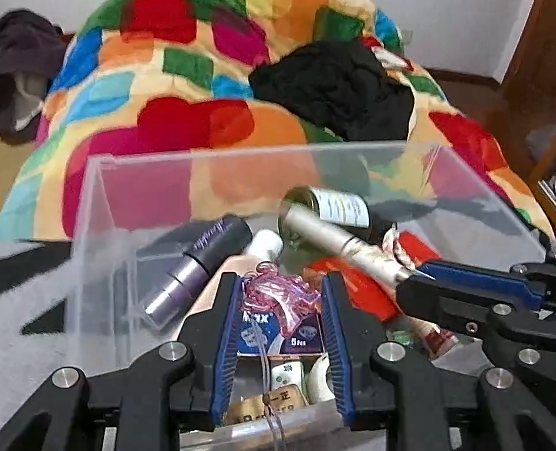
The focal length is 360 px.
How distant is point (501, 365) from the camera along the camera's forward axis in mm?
85

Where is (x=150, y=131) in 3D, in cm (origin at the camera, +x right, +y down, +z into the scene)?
(-15.8, -11.4, 41.6)

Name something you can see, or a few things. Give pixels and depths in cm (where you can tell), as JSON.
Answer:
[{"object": "pink translucent trinket", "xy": [281, 298], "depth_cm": 19.9}, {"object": "thin cord", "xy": [268, 387]}, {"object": "clear bin", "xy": [96, 225]}]

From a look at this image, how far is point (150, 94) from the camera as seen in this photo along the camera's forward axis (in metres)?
0.51

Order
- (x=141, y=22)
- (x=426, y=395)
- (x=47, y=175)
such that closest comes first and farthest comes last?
(x=426, y=395) < (x=47, y=175) < (x=141, y=22)

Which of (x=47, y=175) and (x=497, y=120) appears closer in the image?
(x=47, y=175)

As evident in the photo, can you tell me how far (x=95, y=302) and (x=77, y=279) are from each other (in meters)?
0.02

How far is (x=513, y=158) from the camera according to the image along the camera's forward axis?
156.0 centimetres

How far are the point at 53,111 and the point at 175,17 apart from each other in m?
0.30

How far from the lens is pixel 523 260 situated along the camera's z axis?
0.644 feet

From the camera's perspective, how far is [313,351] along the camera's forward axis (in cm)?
18.2

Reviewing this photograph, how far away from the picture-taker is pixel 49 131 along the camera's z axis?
52.1cm

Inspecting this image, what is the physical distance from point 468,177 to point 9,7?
186.9cm

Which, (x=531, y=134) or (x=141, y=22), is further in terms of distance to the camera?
(x=531, y=134)

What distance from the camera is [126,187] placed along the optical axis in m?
0.21

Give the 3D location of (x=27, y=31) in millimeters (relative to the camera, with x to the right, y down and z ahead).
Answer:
(-598, -438, 607)

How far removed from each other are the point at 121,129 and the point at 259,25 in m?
0.47

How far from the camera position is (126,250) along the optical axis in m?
0.23
